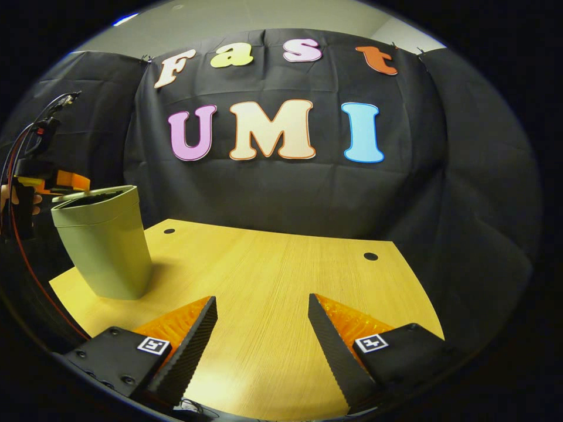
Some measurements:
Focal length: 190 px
Operator: distance camera the spot at pixel (307,314)
A. 14.2 inches
B. 6.5 inches
Robot: A. 14.2 inches
Operator: Checking: how far is the spot at pixel (138,281) from my camera right now?
A. 27.8 inches
B. 13.6 inches
Robot: B. 13.6 inches
Operator: what depth is the spot at pixel (108,220) at
A. 89.1 inches
B. 10.1 inches
C. 43.2 inches
D. 20.9 inches
Robot: B. 10.1 inches
